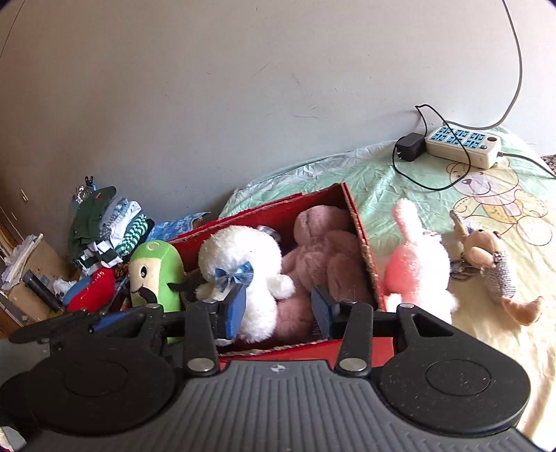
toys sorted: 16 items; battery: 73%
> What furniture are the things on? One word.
Bed
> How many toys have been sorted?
16 items have been sorted.
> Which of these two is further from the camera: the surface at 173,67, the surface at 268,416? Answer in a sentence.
The surface at 173,67 is further away.
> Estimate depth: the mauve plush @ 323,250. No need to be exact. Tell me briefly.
Looks like 243 mm.
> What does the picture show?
A black gripper is in front of an open red box of plush toys, with more plush toys and a white power strip on a patterned sheet beside it.
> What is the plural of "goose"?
Geese
